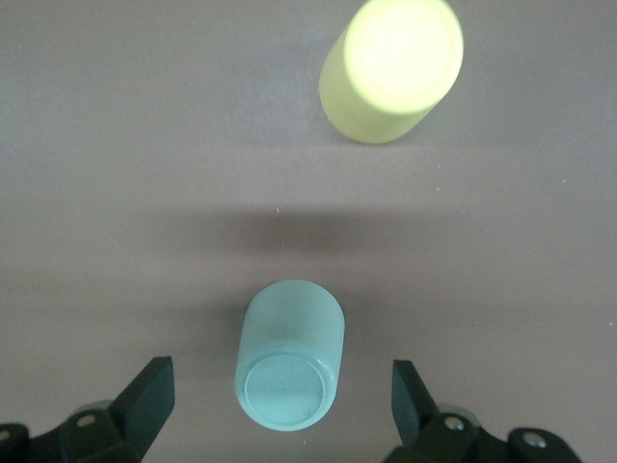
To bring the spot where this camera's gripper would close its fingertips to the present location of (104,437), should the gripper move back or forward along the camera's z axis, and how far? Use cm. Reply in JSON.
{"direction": "back", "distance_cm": 6.4}

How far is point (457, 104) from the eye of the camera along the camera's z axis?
0.254 meters

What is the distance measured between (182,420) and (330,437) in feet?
0.393

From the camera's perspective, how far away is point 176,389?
0.963ft

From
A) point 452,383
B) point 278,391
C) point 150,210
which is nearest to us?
point 278,391

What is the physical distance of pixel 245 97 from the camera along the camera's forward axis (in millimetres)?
255

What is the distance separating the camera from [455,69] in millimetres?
175

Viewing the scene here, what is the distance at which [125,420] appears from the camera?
0.370 feet

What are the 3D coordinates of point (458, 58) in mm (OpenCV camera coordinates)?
(69, -82, 173)

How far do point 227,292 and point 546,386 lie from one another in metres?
0.258

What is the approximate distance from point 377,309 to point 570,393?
0.168 metres

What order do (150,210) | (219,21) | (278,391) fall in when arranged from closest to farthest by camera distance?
1. (278,391)
2. (219,21)
3. (150,210)

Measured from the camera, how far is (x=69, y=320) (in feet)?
0.933

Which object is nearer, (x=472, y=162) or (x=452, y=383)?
(x=472, y=162)

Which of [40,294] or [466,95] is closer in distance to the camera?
[466,95]

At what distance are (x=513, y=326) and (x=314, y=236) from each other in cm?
16.6

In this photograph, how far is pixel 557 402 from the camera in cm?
29.1

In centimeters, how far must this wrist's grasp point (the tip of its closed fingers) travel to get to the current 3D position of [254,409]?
5.6

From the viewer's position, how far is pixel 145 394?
0.124 m

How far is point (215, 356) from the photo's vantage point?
288 millimetres

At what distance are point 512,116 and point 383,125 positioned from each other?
0.362 ft

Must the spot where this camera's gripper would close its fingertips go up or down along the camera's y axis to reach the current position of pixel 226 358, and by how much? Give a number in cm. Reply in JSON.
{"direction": "down", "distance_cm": 3.7}

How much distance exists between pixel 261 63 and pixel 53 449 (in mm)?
233

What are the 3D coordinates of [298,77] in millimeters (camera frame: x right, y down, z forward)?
(-9, -105, 252)

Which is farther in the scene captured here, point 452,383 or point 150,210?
point 452,383

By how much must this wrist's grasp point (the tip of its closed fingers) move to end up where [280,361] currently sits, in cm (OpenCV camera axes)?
(-0.5, 0.7, 3.1)

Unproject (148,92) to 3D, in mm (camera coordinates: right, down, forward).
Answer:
(-111, -97, 255)
